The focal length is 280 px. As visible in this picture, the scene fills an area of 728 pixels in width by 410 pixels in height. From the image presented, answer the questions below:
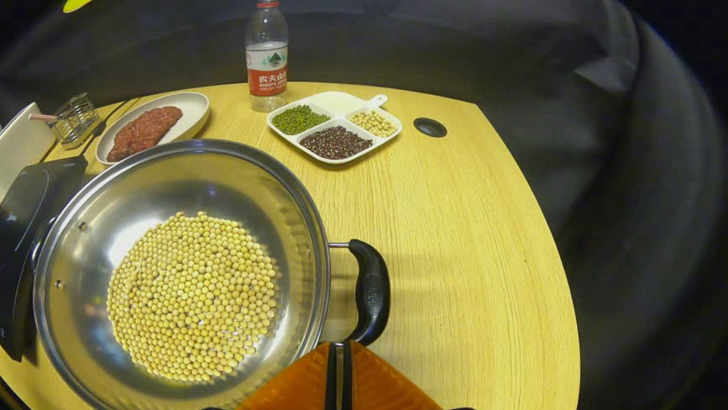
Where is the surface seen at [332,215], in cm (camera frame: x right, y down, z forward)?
(-3.1, 1.2, 26.8)

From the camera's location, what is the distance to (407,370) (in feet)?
0.55

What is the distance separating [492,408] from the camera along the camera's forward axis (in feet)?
0.48

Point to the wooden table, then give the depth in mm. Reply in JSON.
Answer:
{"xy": [470, 261], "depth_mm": 249}

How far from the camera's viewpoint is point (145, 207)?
201mm

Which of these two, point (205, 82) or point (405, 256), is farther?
point (205, 82)

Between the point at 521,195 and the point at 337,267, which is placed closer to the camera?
the point at 337,267

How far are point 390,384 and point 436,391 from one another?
120 mm

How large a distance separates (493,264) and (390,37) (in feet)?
1.49

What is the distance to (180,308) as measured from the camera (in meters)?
0.17

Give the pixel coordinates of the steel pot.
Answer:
(84, 219)

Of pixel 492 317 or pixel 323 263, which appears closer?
pixel 323 263

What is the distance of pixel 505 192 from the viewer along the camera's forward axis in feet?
1.08

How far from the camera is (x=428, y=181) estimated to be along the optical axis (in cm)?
32.1

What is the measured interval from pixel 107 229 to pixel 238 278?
15.6cm

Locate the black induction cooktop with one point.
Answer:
[19,219]

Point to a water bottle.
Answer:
(266, 51)

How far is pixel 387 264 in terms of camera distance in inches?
9.32

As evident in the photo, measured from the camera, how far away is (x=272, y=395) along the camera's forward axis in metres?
0.07

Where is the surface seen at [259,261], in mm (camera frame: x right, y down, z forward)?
(-84, 51, 202)

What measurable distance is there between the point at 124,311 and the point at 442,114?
0.55 m
